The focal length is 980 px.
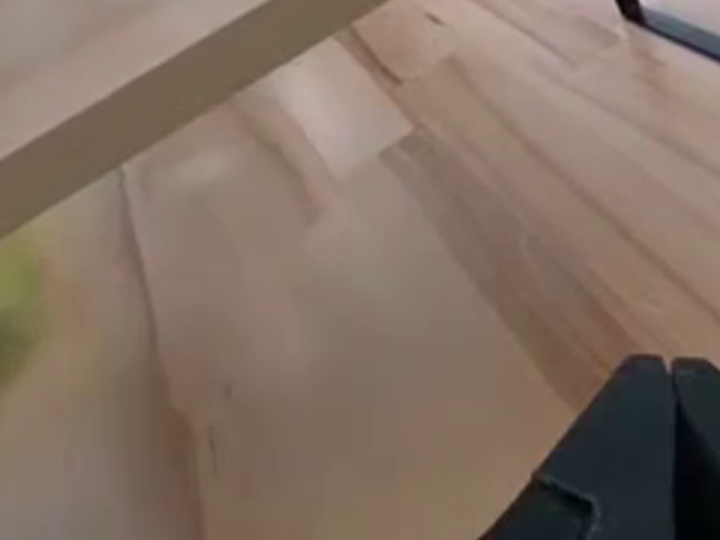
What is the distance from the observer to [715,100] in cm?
33.1

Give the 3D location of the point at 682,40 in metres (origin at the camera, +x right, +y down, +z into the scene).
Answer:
(0.129, -0.093, 0.373)

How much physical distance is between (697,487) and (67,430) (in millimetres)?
317

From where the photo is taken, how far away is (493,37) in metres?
0.46

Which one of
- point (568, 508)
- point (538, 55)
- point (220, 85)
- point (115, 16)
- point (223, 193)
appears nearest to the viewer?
point (568, 508)

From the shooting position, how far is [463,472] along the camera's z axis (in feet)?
0.85

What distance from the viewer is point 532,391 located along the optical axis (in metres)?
0.27

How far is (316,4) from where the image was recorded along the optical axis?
7.06 inches

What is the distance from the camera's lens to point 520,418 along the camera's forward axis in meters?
0.26

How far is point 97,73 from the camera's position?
0.19 metres

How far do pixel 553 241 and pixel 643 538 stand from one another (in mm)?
257

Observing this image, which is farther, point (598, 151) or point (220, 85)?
point (598, 151)

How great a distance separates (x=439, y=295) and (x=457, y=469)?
0.250 ft

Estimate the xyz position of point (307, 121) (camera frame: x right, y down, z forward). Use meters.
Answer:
(-0.022, -0.071, 0.476)

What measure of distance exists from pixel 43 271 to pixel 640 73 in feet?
0.93

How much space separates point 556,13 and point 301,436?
0.25 m

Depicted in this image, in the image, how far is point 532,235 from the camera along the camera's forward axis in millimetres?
324

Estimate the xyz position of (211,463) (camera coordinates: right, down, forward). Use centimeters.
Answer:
(-4.2, 5.8, 31.4)

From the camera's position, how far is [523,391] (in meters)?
0.27

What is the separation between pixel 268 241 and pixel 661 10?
19.2cm

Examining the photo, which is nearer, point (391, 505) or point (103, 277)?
point (391, 505)

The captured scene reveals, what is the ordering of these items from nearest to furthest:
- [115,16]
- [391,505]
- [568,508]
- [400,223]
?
[568,508]
[115,16]
[391,505]
[400,223]
